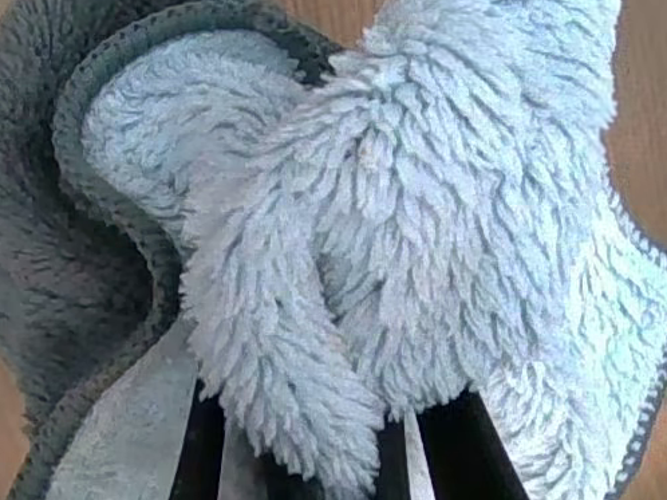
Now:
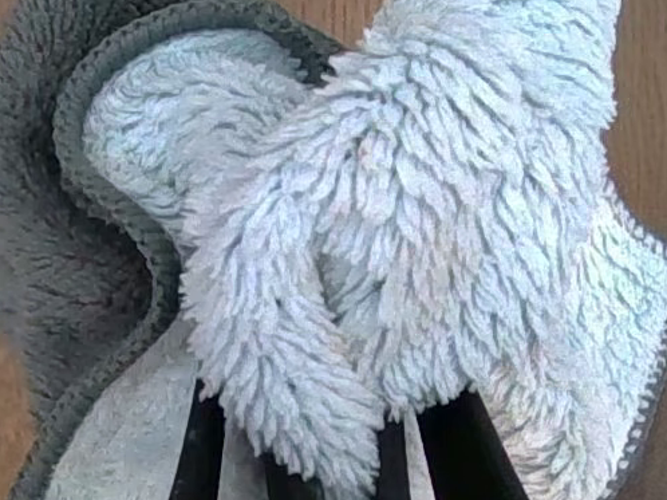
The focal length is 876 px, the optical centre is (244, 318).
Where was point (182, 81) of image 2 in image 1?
moved
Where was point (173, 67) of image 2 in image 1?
moved
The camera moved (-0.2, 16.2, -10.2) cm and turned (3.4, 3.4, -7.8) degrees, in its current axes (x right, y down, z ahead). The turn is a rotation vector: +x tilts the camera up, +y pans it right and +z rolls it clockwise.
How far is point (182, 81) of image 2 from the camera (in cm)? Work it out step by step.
Same point in image 1: it moved, so can't triangulate
Estimated depth ≈ 12.6 cm
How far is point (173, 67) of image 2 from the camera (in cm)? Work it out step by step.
Same point in image 1: it moved, so can't triangulate
Estimated depth ≈ 12.6 cm
